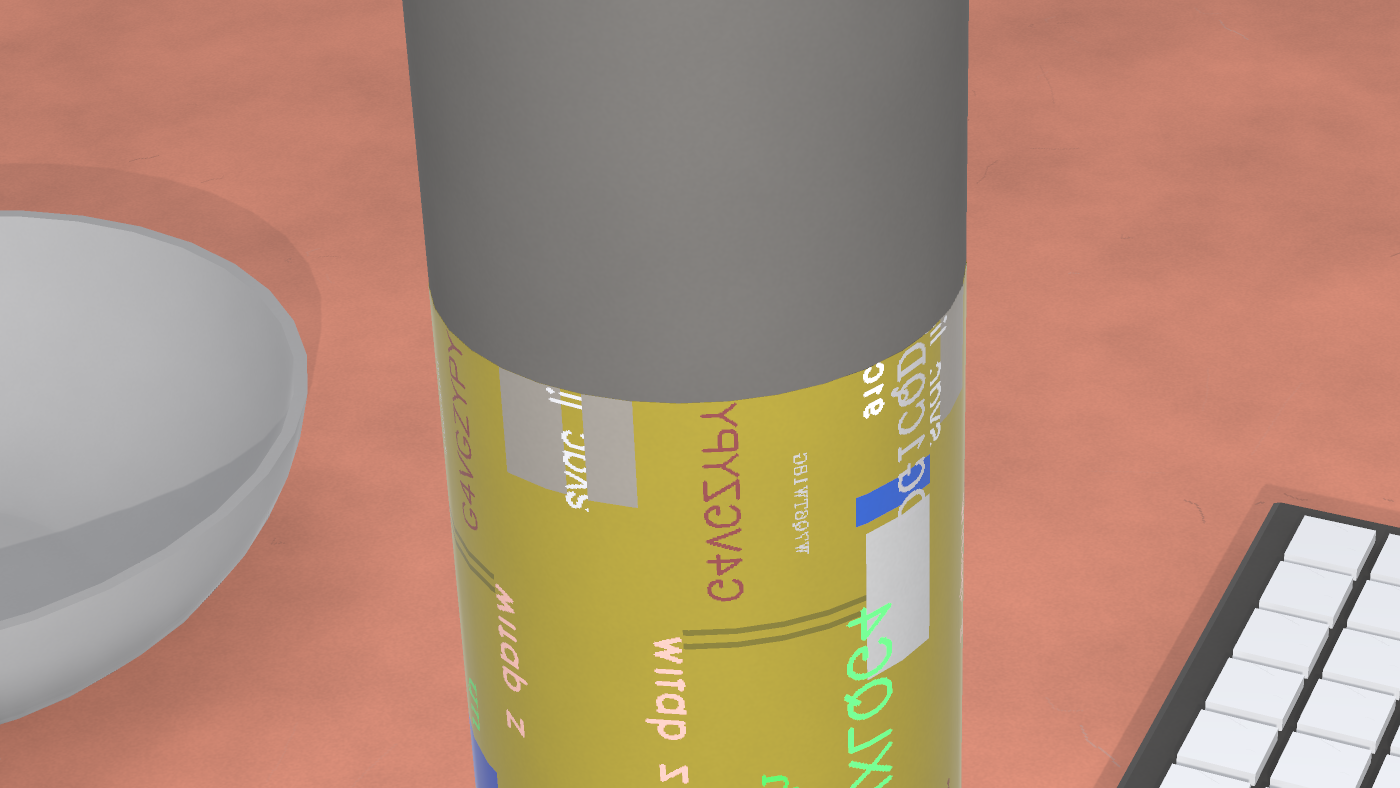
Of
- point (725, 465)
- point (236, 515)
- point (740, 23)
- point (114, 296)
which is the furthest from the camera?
point (114, 296)

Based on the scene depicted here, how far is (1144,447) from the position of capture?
0.739m

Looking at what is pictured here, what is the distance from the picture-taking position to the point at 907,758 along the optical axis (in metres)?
0.522

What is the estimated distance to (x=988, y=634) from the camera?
67.7cm

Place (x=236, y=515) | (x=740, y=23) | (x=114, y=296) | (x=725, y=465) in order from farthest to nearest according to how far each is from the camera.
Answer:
(x=114, y=296) → (x=236, y=515) → (x=725, y=465) → (x=740, y=23)

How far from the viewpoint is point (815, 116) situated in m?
0.448

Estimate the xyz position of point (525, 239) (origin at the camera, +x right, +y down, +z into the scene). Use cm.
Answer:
(-2.6, -2.3, 46.2)

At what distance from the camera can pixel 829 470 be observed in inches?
18.91

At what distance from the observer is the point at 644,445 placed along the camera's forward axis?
1.552 ft

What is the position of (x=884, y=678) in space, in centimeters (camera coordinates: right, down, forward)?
(3.0, 4.7, 50.9)

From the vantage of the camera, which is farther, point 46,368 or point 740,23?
point 46,368

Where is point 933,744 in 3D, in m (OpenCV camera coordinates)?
(0.040, 0.060, 0.529)

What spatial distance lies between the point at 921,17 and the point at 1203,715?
218mm

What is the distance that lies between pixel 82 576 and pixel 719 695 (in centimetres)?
25.0

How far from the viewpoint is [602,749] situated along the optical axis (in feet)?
1.666

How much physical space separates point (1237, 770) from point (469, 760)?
0.521ft

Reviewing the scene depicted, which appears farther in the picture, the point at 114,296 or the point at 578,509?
the point at 114,296

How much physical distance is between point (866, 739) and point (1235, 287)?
12.71 inches

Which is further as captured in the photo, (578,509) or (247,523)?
(247,523)

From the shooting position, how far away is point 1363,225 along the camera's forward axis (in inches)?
32.62

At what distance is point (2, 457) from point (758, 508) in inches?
12.34

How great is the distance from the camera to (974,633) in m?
0.677

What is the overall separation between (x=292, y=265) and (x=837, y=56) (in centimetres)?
40.8
